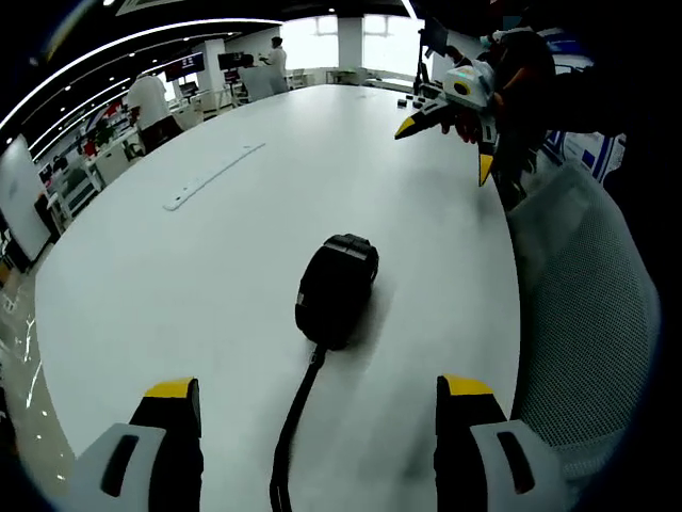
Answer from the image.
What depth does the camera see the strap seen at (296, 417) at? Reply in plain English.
From the viewpoint of this photo, the strap seen at (296, 417) is 15.7 cm away.
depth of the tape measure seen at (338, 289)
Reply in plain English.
The range from the camera to the tape measure seen at (338, 289) is 14.8 cm.
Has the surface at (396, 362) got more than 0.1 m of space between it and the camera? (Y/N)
Y.
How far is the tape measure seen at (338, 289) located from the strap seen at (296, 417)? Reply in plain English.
The tape measure seen at (338, 289) and the strap seen at (296, 417) are 11.5 cm apart.
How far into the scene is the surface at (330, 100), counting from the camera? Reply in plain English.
The distance from the camera to the surface at (330, 100) is 75.8 cm.
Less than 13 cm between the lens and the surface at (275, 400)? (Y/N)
N.
